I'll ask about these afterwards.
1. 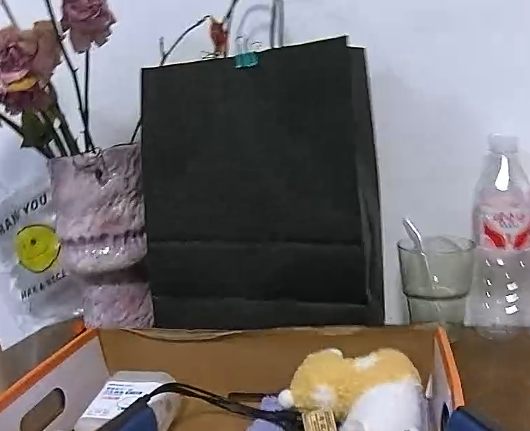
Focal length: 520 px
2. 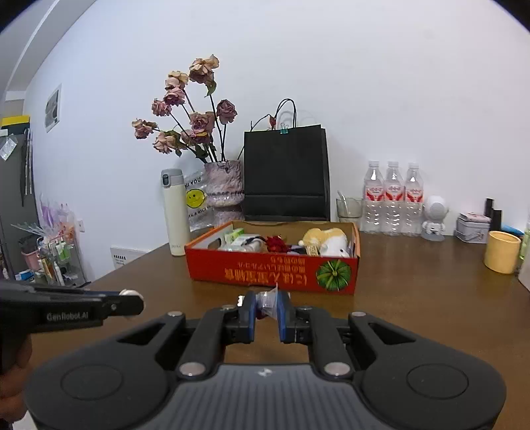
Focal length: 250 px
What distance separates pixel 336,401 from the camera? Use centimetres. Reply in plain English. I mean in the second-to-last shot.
As far as I can tell, pixel 336,401 is 36.7 cm from the camera.
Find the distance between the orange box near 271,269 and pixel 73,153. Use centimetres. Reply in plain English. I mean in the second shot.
The vector from the orange box near 271,269 to pixel 73,153 has a length of 165.5 cm.
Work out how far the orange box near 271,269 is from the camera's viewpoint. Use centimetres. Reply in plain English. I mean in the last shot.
Looking through the camera, the orange box near 271,269 is about 42.3 cm away.
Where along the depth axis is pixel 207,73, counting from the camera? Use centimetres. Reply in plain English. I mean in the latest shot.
The z-distance from the camera to pixel 207,73 is 50.3 cm.
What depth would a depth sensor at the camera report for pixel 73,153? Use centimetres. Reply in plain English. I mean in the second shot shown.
The z-distance from the camera to pixel 73,153 is 121.5 cm.
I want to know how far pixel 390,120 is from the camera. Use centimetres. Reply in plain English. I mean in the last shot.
Measured from the camera, pixel 390,120 is 62.6 cm away.
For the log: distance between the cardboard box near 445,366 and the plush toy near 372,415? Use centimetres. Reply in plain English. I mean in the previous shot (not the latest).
Taking depth into account, the cardboard box near 445,366 and the plush toy near 372,415 are 6.6 cm apart.
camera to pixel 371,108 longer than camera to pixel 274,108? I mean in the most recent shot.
no
